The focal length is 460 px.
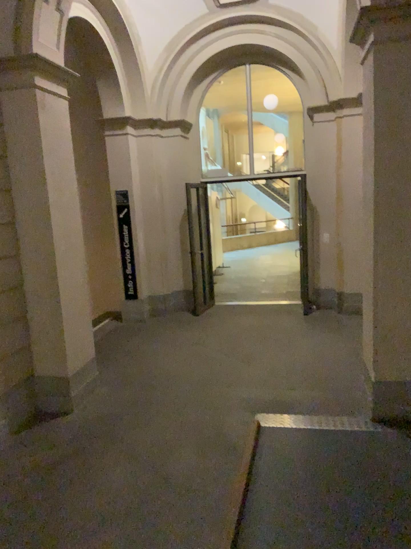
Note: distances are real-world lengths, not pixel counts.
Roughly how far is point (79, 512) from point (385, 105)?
11.4 feet

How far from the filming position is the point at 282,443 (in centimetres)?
336

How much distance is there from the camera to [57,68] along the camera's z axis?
4.01 metres

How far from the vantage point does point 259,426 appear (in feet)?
11.0

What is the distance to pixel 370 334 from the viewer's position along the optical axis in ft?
12.1

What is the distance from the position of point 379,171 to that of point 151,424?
2.73 meters

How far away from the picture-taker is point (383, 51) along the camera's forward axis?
331 cm

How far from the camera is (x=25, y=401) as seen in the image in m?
4.02

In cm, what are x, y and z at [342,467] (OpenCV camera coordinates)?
(89, 127, 299)

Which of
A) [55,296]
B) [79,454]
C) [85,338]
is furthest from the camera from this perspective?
[85,338]

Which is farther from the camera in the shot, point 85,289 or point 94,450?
point 85,289

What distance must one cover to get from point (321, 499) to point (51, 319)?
107 inches

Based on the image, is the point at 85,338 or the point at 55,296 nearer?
the point at 55,296

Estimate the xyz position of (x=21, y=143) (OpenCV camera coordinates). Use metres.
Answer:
(-1.61, -1.12, 3.98)

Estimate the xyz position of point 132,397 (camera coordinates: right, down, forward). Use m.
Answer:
(-0.72, 1.21, 4.46)

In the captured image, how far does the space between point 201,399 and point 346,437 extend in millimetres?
1416

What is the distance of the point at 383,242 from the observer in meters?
3.48

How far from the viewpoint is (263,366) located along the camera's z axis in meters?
4.98

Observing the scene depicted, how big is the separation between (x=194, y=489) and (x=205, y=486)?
73mm

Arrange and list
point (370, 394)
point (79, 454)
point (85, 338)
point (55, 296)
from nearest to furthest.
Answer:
1. point (79, 454)
2. point (370, 394)
3. point (55, 296)
4. point (85, 338)

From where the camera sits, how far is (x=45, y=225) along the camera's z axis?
403 cm

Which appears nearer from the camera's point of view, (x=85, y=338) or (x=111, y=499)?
(x=111, y=499)

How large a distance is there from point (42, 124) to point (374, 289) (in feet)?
10.2
